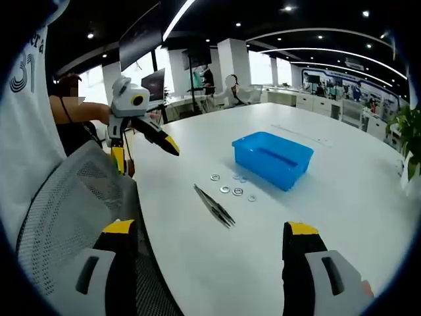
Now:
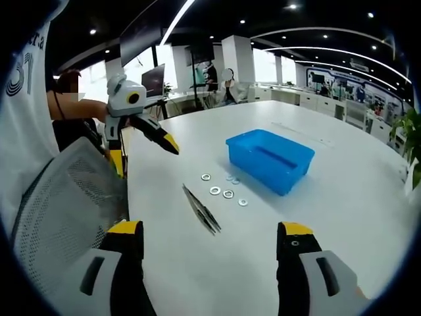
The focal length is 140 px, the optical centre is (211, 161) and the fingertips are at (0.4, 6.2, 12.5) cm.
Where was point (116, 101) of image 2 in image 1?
[121, 102]
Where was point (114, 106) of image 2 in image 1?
[118, 107]
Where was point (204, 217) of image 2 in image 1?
[218, 213]
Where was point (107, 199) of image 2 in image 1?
[118, 201]
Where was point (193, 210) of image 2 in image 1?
[207, 208]
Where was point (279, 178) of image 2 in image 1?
[282, 176]
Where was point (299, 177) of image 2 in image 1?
[300, 174]
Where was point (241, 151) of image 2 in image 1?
[245, 152]
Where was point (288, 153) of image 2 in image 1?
[289, 153]
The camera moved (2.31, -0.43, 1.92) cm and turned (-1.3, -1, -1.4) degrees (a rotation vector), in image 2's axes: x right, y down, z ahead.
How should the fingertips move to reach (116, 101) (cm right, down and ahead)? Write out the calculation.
Same point in image 1: (121, 102)
Lens distortion: too large to triangulate
Estimated depth ≈ 19.6 cm
Right of the camera ≈ -17.5 cm
Down from the camera ≈ -11.1 cm
Offset = (right, down, depth) - fingertips = (-17.5, -11.1, 19.6) - (0.4, 6.2, 12.5) = (-17.9, -17.3, 7.1) cm
Between the fingers? no
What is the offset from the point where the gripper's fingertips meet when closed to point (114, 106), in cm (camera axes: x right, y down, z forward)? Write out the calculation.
Same point in image 1: (118, 107)
Lens distortion: too large to triangulate
Estimated depth ≈ 19.7 cm
Right of the camera ≈ -18.0 cm
Down from the camera ≈ -10.2 cm
Offset = (right, down, depth) - fingertips = (-18.0, -10.2, 19.7) - (0.4, 6.2, 12.5) = (-18.4, -16.4, 7.2) cm
Between the fingers? no
